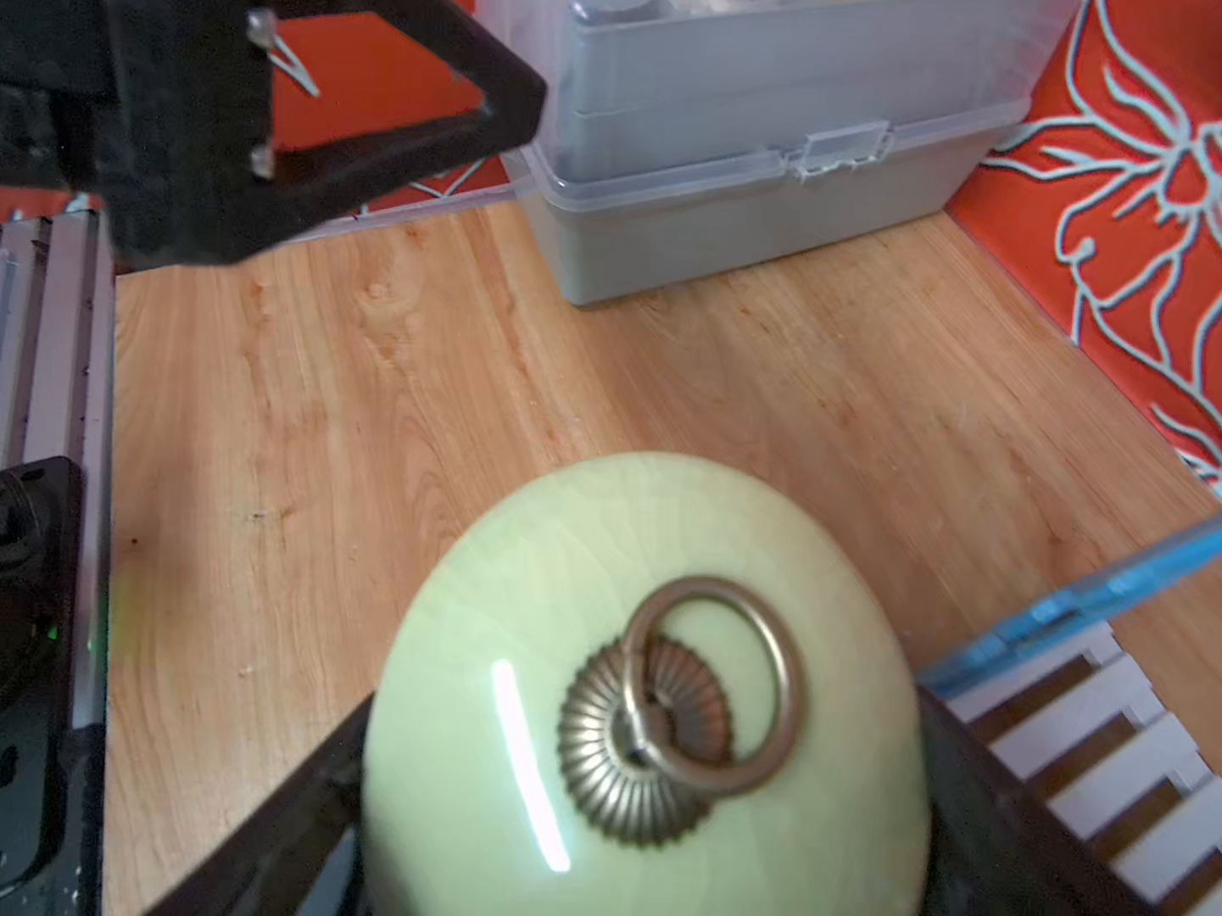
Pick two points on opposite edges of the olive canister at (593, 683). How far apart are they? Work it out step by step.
Physical size ≈ 7.3 cm
Opposite edges: (381, 683), (912, 683)
Size in the image = 912 - 381 = 531 px
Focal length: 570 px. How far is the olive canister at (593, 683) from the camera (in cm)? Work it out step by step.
Distance from the camera = focal length × physical size / size in the image = 570 × 7.3 / 531 = 7.8 cm
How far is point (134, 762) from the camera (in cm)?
27.1
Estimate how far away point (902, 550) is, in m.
0.381
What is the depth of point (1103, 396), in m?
0.487
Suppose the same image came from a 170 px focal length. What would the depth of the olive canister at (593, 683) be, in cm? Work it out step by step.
Distance from the camera = focal length × physical size / size in the image = 170 × 7.3 / 531 = 2.3 cm
